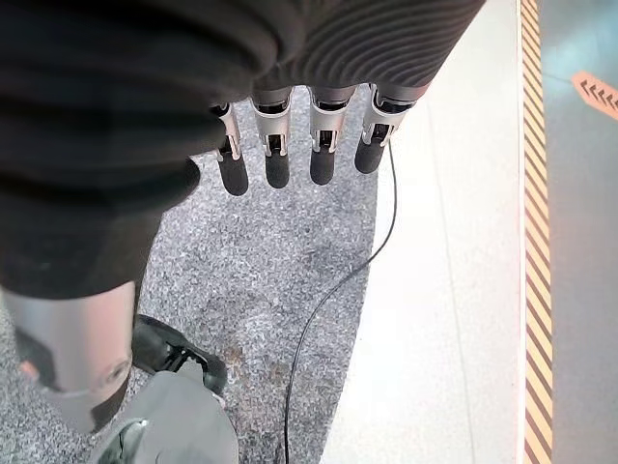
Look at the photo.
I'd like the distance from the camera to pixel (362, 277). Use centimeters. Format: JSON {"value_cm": 61.9}
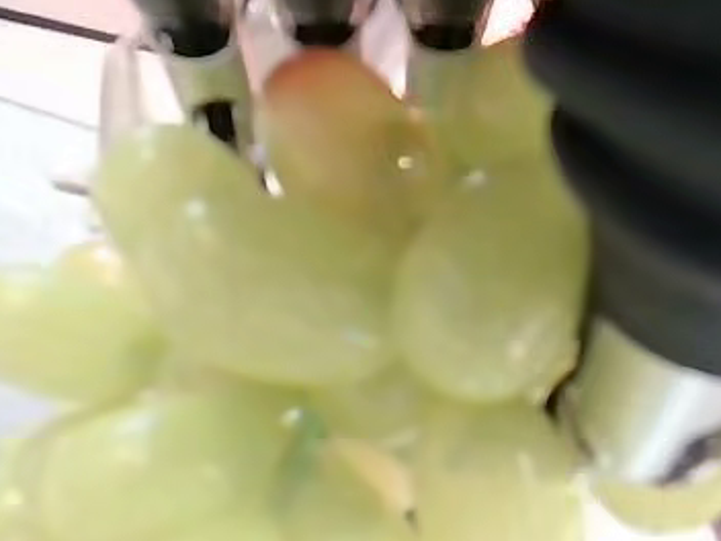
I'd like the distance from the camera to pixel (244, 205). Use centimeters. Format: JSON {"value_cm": 8.3}
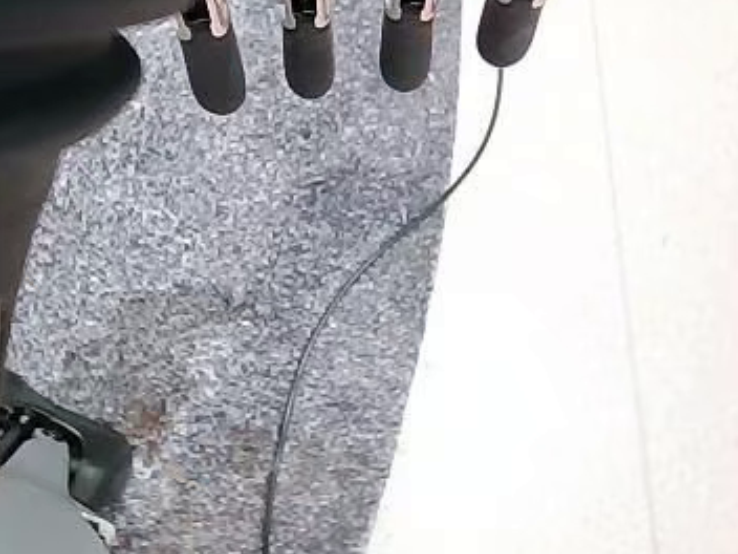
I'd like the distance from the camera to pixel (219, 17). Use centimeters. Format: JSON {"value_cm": 14.0}
